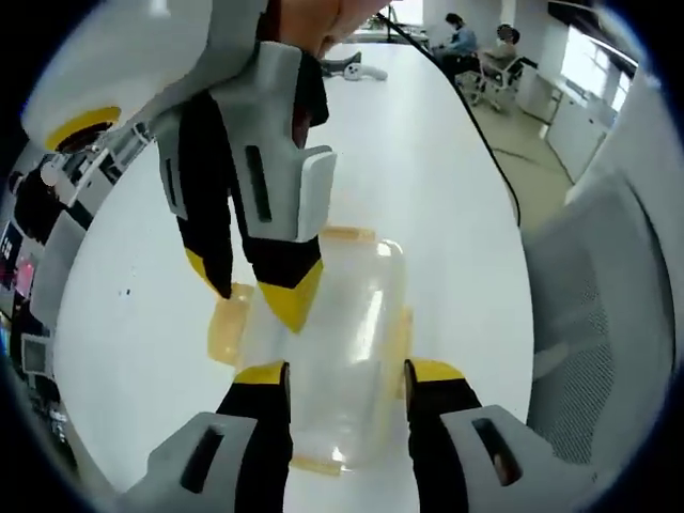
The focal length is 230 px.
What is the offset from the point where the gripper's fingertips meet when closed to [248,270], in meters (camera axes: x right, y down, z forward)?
(-0.114, -0.035, 0.124)

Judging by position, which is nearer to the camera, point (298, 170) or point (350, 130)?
point (298, 170)

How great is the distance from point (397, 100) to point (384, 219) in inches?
14.99

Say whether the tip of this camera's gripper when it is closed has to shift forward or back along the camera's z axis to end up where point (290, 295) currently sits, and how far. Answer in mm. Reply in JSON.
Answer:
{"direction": "back", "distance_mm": 25}

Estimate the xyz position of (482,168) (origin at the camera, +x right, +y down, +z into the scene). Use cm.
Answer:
(22.4, -14.8, 30.8)

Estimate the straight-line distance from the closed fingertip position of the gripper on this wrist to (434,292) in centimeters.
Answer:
13.3

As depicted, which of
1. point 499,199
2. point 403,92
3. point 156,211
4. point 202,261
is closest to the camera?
point 202,261

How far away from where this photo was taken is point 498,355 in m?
0.178

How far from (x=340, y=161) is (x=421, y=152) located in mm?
135

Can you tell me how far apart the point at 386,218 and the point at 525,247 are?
0.200 m

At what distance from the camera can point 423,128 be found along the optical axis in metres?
0.370

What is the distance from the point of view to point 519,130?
68.87 inches

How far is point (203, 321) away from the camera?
22.1 cm

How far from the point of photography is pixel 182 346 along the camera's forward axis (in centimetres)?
20.6

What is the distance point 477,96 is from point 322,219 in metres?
3.276

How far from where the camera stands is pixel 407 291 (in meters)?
0.223

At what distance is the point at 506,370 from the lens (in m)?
0.169

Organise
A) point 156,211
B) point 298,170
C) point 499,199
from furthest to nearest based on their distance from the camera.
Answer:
point 156,211 > point 499,199 > point 298,170

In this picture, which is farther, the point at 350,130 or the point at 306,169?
the point at 350,130

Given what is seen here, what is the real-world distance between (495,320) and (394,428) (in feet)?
0.486

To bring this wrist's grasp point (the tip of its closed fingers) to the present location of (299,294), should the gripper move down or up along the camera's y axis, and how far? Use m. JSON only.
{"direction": "up", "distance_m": 0.033}

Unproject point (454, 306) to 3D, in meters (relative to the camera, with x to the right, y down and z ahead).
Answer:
(0.109, 0.050, 0.210)

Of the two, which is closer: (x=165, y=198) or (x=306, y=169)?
(x=306, y=169)

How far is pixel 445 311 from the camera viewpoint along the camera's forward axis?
20.8cm

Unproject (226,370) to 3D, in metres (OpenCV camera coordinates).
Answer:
(-0.129, 0.119, 0.193)

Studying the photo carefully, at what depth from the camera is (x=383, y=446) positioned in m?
0.150

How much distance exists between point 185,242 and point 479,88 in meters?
3.494
